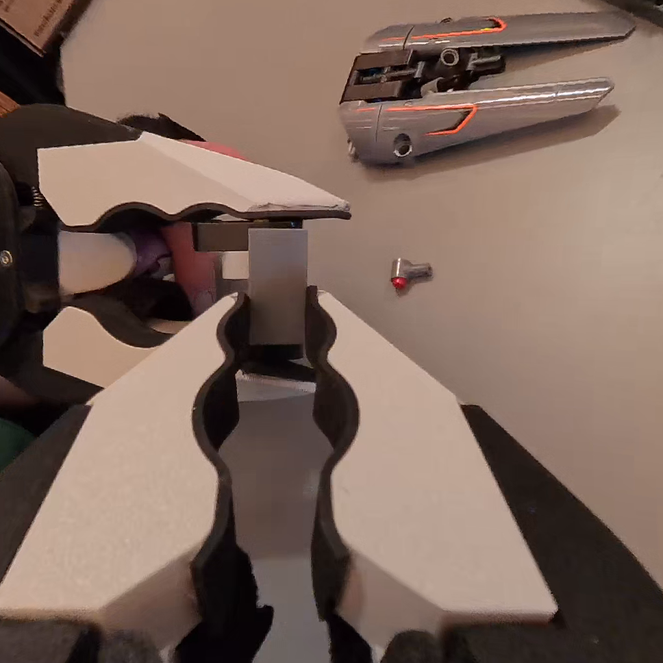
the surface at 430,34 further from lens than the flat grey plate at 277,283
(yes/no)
yes

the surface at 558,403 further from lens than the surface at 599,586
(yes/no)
yes

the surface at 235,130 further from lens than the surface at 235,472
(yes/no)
yes

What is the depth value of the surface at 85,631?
In this image, the depth of the surface at 85,631 is roughly 2.3 inches.

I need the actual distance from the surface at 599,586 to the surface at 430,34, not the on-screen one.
The 3D distance between the surface at 599,586 and the surface at 430,34 comes to 9.4 inches.

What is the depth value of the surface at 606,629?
The depth of the surface at 606,629 is 2.5 inches.

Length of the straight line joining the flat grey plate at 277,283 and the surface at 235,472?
distance from the flat grey plate at 277,283 to the surface at 235,472 is roughly 4.7 inches

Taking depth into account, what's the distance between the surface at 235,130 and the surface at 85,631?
The surface at 235,130 and the surface at 85,631 are 12.6 inches apart.

